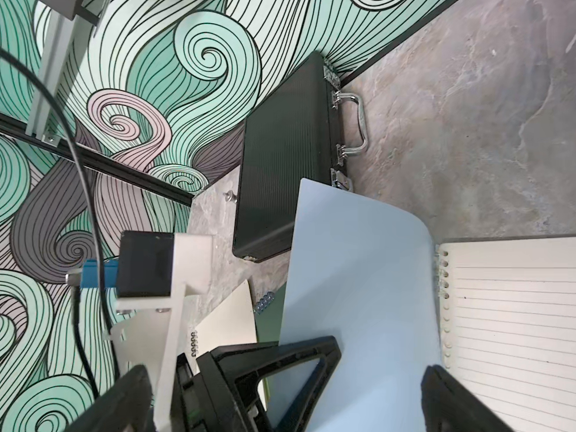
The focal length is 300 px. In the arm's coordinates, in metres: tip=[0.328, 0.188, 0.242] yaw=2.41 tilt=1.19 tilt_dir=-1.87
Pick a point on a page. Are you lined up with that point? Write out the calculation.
Page: at (557, 341)
Going straight down, the gripper lands at: (500, 398)
Gap right in the picture: about 0.049 m
Gap up in the picture: about 0.034 m
Picture right, in the arm's axes = (cos(yaw), sin(yaw)) = (cos(2.41), sin(2.41)) = (-0.744, 0.668)
Picture up, in the arm's axes = (-sin(yaw), cos(yaw)) = (-0.668, -0.744)
Move = gap right * picture right + gap up * picture up = 0.049 * (-0.744, 0.668) + 0.034 * (-0.668, -0.744) = (-0.059, 0.007) m
Target = tip + move = (0.328, 0.188) + (-0.059, 0.007) = (0.269, 0.195) m
Length of the move = sqrt((-0.059)^2 + 0.007^2) = 0.059 m
Lined up (within 0.02 m)? 0.059 >= 0.02, so no
